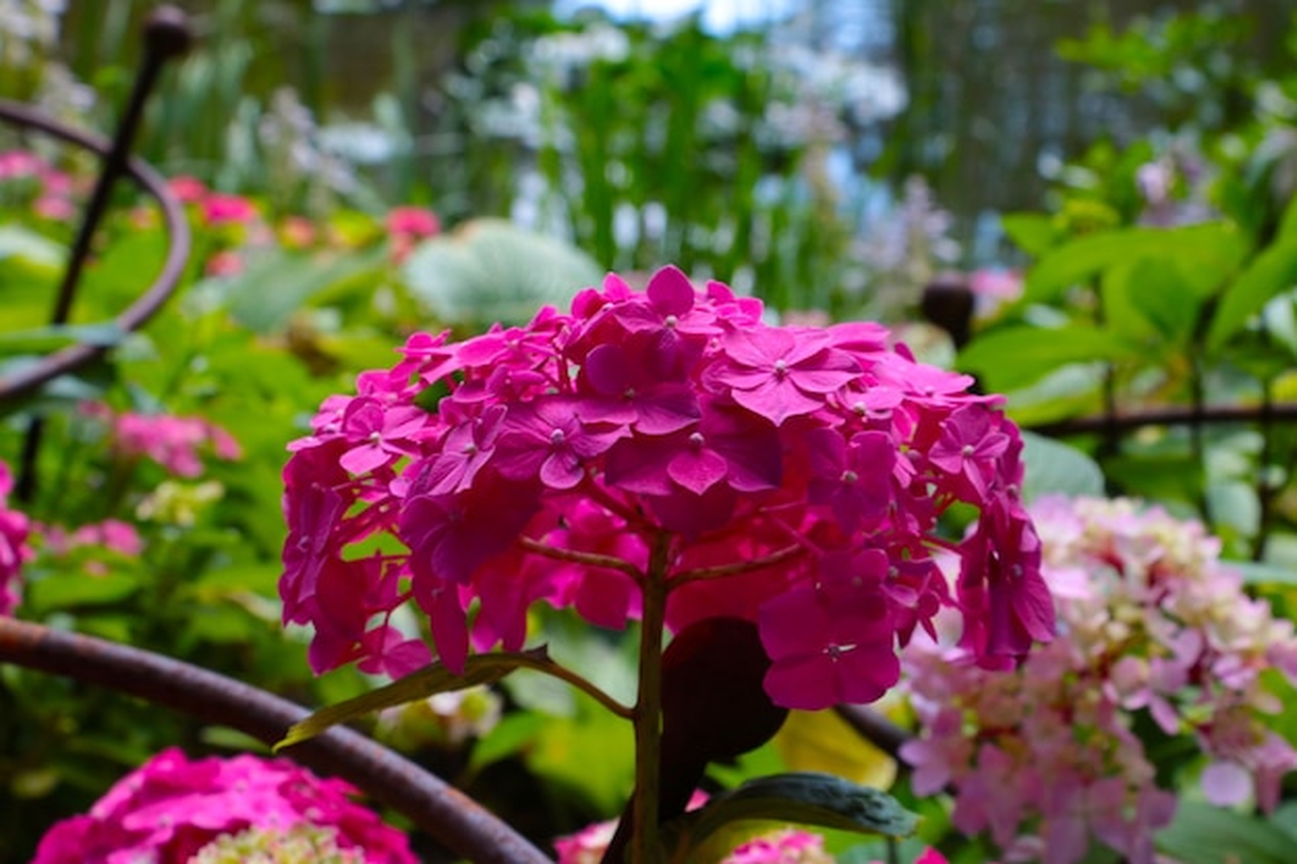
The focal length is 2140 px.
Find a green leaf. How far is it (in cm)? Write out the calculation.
Location: (415, 690)
Edge pixels: (276, 744), (543, 651)
Apparent span = sqrt((543 - 276)**2 + (744 - 651)**2) = 283 px
Actual span ~ 5.5 cm
Distance = focal length * actual span / apparent span = 2140 * 5.5 / 283 = 41.6 cm
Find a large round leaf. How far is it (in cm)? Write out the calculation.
Location: (496, 274)
Edge pixels: (407, 278), (599, 270)
Apparent span = sqrt((599 - 407)**2 + (278 - 270)**2) = 192 px
Actual span ~ 14.2 cm
Distance = focal length * actual span / apparent span = 2140 * 14.2 / 192 = 158.3 cm
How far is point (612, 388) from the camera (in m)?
0.403
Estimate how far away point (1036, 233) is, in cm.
110.6
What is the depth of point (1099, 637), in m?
0.572
